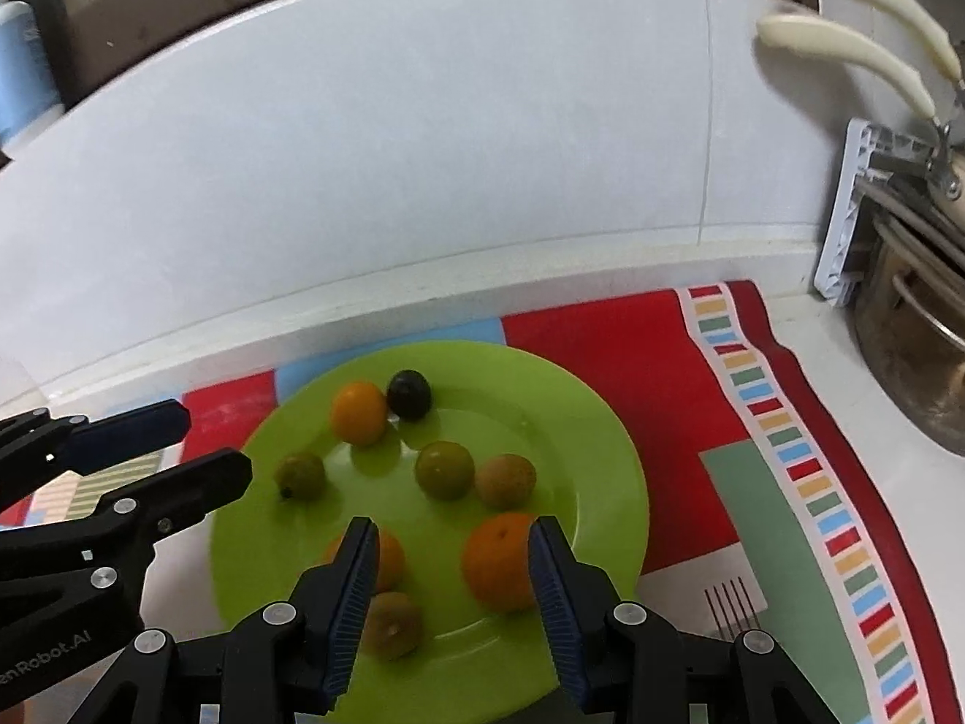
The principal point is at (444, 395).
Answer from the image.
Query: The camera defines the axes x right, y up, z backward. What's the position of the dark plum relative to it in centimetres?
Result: -2.3, 0.6, -24.8
